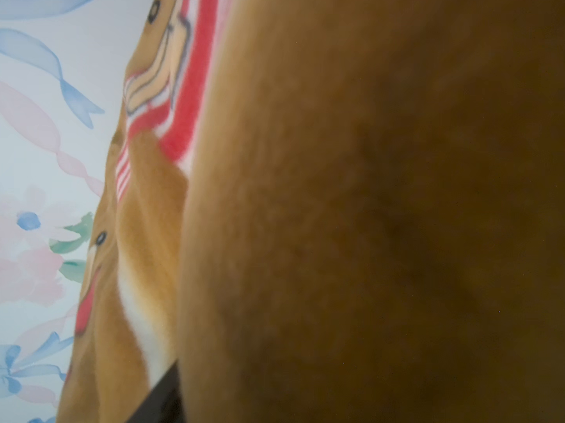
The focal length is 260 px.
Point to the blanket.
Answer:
(413,218)

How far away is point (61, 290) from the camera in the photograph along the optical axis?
475 mm

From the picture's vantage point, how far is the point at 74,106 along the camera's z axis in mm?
358

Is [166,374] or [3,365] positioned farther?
[3,365]

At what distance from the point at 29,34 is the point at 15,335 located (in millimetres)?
478

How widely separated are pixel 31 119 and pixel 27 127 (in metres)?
0.012

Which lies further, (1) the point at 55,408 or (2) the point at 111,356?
(1) the point at 55,408

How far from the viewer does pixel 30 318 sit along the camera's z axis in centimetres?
47.5

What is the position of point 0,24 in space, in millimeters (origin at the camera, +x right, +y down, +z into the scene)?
(-314, -195, 294)

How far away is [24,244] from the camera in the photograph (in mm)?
414

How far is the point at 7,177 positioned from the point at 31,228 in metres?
0.082

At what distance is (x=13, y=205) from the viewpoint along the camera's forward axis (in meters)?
0.383

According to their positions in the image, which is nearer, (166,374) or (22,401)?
(166,374)

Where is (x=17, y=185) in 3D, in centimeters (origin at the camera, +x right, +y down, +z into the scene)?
(-37.3, -3.4, 37.3)

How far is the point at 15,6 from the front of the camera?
0.957ft

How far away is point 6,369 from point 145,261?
657 mm

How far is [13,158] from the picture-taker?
1.170ft

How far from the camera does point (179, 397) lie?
70 millimetres
